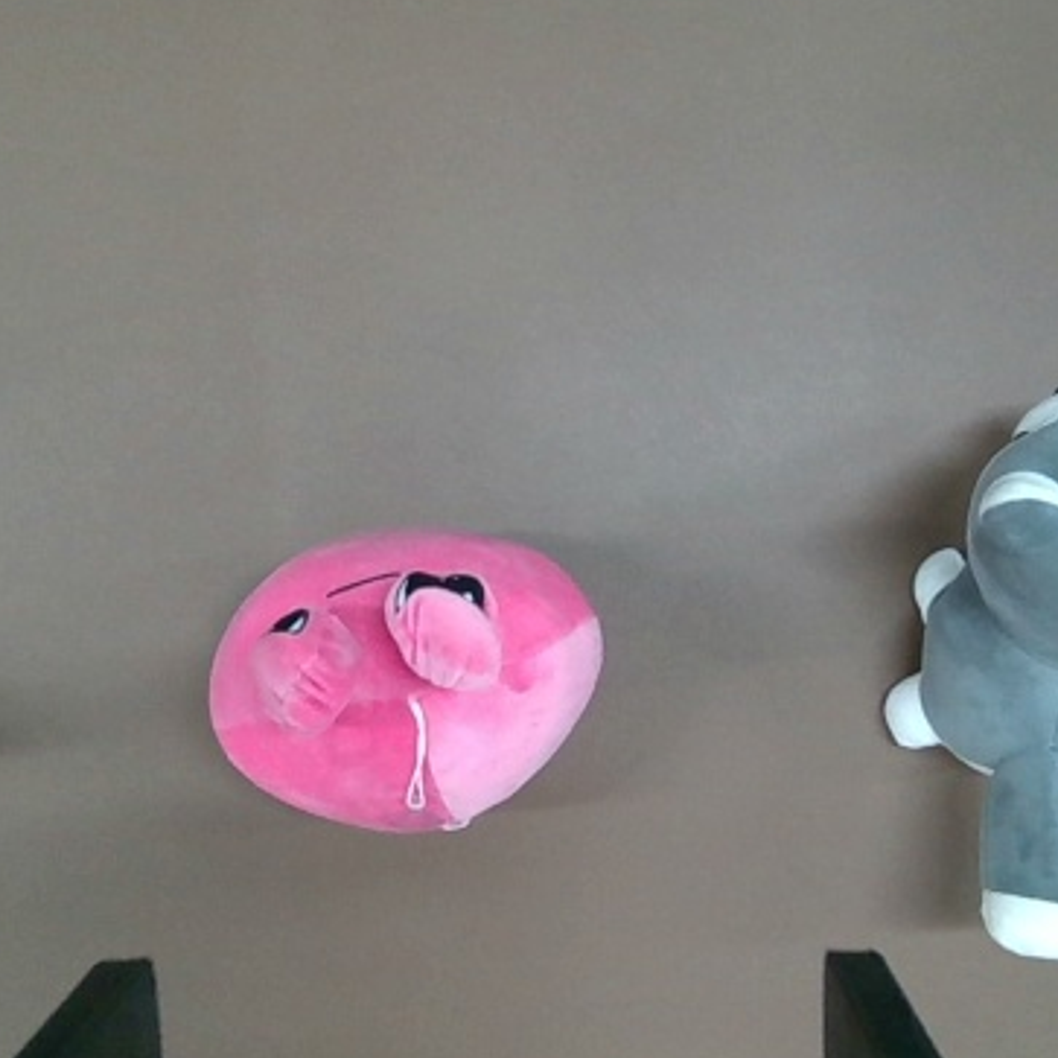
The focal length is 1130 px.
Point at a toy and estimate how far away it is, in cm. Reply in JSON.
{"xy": [400, 674], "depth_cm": 47.6}
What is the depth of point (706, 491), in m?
0.630
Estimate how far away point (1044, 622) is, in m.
0.513
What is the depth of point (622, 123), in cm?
62.0
